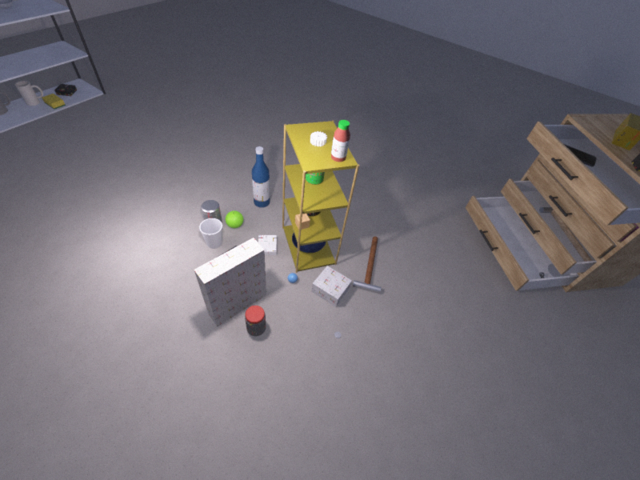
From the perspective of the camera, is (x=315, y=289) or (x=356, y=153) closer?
(x=315, y=289)

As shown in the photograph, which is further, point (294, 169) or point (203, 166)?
point (203, 166)

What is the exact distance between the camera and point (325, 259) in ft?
4.672

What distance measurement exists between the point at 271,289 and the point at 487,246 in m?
1.009

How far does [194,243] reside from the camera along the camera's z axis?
1425mm

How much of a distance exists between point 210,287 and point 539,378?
116.8 cm

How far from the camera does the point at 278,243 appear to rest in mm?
1468

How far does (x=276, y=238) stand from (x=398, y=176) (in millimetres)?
800

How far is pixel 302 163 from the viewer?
39.74 inches

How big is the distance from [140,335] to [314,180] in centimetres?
79.7

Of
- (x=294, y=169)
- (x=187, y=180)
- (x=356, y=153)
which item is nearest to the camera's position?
(x=294, y=169)

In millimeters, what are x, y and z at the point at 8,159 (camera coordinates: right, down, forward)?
(-1495, -386, 1634)

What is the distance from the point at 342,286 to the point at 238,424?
570 mm

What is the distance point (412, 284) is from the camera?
1.401 meters

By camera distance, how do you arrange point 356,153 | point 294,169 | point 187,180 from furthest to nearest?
point 356,153 > point 187,180 > point 294,169

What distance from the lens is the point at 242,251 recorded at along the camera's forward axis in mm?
1071

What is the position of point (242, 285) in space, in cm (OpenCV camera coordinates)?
(-26.0, 15.0, 113.3)

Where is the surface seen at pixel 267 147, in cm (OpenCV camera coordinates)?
(-29.1, -51.3, 189.2)

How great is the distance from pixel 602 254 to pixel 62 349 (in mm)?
1931

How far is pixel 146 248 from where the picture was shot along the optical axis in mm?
1386

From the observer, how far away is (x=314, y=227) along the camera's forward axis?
130.6 cm

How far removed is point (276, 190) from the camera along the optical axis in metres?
1.681

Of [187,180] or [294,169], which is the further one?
[187,180]
